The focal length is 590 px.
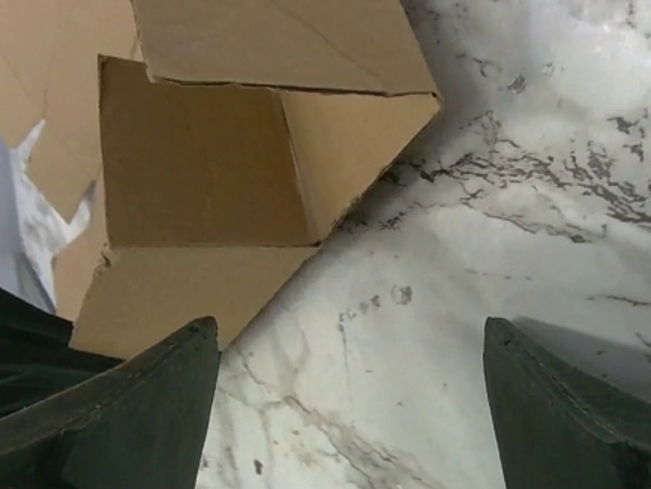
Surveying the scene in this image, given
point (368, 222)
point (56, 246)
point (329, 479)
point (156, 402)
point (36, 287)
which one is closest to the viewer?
point (156, 402)

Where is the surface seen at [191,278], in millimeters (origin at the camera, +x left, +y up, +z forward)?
(41, -10, 185)

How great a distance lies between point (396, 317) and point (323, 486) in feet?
0.324

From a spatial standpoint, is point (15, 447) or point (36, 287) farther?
point (36, 287)

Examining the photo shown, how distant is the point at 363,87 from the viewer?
0.121 metres

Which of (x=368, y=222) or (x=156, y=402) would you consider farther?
(x=368, y=222)

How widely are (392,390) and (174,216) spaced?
0.088 metres

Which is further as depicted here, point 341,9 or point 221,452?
point 221,452

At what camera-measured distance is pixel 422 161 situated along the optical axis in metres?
0.163

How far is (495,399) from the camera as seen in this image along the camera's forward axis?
0.132 metres

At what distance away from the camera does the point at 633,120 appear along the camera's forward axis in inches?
4.41

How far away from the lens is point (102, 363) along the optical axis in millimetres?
261

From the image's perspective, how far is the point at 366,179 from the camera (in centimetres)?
15.4

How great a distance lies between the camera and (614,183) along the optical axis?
0.386ft

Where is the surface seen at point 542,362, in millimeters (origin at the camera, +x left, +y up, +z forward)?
(-39, -21, 104)

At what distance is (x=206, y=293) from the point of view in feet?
0.654

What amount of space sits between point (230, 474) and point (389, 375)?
0.173 m

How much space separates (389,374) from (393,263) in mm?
39

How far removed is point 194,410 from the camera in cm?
13.0

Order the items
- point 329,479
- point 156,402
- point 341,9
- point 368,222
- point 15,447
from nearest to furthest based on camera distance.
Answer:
point 15,447 < point 156,402 < point 341,9 < point 368,222 < point 329,479

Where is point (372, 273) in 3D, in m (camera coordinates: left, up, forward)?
(-0.015, -0.010, 0.190)

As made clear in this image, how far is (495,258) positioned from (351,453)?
4.28 inches

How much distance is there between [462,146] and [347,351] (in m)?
0.092
